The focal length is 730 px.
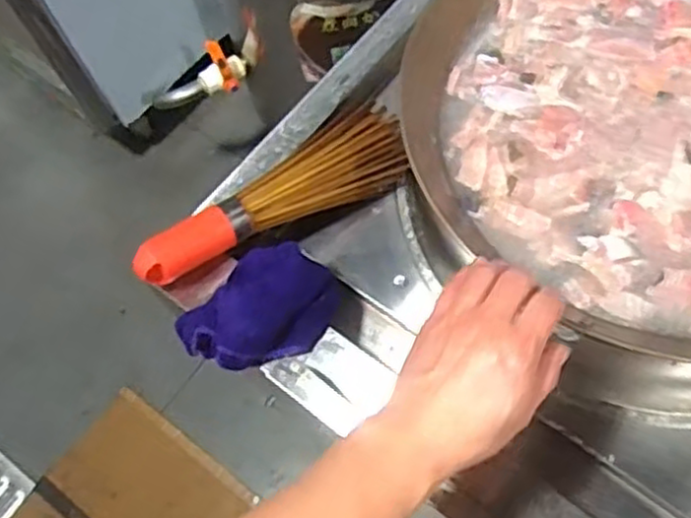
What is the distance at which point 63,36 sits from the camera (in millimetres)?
1433

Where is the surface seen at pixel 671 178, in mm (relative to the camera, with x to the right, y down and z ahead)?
(295, -73, 646)

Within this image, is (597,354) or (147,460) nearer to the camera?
(597,354)

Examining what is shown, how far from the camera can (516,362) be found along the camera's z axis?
17.16 inches

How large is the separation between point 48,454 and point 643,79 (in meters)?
1.388

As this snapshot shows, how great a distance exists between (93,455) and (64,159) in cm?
69.8

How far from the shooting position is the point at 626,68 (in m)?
0.708

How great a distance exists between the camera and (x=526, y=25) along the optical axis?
2.441 feet

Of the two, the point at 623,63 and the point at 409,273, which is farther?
the point at 409,273

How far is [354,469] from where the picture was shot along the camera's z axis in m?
0.414

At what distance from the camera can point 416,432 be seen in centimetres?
42.8

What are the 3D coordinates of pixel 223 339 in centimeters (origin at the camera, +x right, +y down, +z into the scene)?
(-11.1, 7.3, 67.4)

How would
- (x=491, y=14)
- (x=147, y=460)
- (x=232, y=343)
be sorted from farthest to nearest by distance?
(x=147, y=460), (x=491, y=14), (x=232, y=343)

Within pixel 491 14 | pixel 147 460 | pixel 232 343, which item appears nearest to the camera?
pixel 232 343

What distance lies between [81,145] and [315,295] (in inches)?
49.62

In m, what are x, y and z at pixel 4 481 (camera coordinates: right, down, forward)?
(-0.692, 0.451, 1.535)

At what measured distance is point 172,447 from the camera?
147.4 centimetres

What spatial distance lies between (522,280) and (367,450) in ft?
0.500

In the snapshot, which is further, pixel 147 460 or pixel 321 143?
pixel 147 460

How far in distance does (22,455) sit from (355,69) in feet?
3.888

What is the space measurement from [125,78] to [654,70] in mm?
1205

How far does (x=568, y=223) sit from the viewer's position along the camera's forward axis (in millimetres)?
640

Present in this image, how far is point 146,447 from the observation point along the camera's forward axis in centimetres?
147.8
